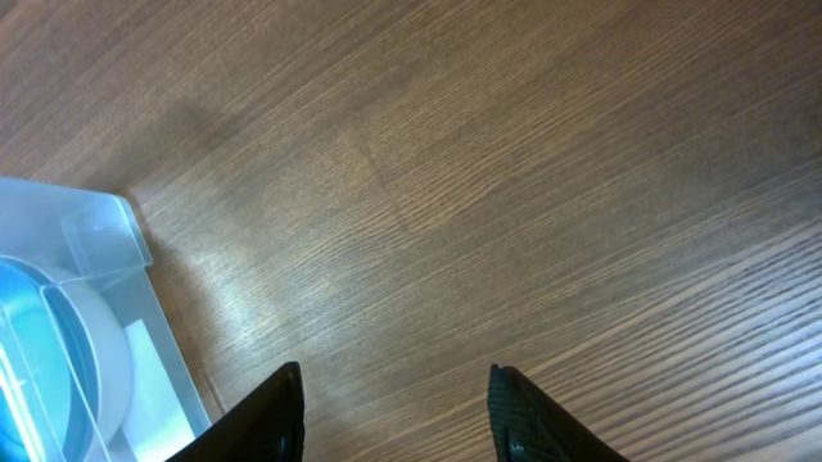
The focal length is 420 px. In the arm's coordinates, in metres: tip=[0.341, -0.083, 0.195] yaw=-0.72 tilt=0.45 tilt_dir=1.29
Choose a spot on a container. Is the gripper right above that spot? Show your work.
Container: pixel (100, 403)
Where the gripper would land: (467, 271)
Offset right in the image: about -0.259 m
Offset up in the image: about -0.098 m
Image right, in the arm's axes = (cos(yaw), sin(yaw)) = (cos(-0.72), sin(-0.72)) = (0.752, -0.659)
Image up, in the arm's axes = (-sin(yaw), cos(yaw)) = (0.659, 0.752)
Move = offset right * image right + offset up * image up = -0.259 * (0.752, -0.659) + (-0.098) * (0.659, 0.752) = (-0.259, 0.097) m
Goal = tip + move = (0.341, -0.083) + (-0.259, 0.097) = (0.082, 0.014) m
Length of the move = sqrt((-0.259)^2 + 0.097^2) = 0.277 m
Lined up (within 0.02 m)? 0.277 >= 0.02, so no
